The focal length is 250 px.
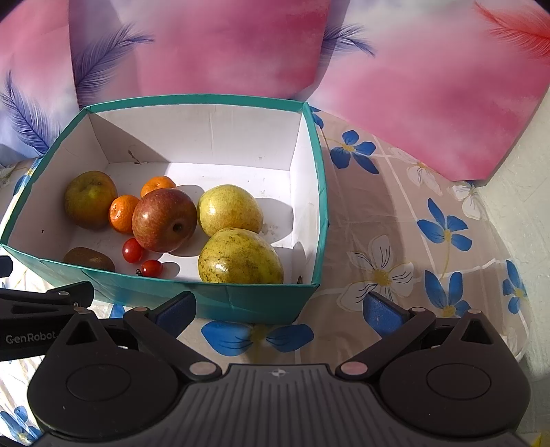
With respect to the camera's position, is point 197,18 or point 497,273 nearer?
point 197,18

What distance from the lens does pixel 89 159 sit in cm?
26.6

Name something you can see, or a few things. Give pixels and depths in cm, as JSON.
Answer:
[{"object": "worktop", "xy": [394, 220], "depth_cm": 31.5}]

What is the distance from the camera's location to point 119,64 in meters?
0.286

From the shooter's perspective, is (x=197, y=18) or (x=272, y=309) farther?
(x=197, y=18)

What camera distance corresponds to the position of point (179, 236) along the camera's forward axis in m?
0.235

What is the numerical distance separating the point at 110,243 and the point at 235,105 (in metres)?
0.212

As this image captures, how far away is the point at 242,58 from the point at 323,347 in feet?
1.346

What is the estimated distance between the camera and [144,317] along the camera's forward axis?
3.13 inches

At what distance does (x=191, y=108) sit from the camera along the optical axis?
0.835ft

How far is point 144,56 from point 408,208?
0.466m

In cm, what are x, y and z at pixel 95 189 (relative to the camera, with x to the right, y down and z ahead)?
(-20.0, -4.7, 22.6)

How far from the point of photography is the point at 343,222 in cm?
30.3

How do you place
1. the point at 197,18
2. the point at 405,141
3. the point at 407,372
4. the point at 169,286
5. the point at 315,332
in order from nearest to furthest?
the point at 407,372 < the point at 169,286 < the point at 315,332 < the point at 197,18 < the point at 405,141

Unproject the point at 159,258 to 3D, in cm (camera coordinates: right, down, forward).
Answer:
(-12.6, 2.8, 25.1)

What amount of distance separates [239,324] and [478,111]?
44.1 cm

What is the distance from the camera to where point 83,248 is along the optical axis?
0.215 meters

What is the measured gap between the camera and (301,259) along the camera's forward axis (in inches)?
9.00
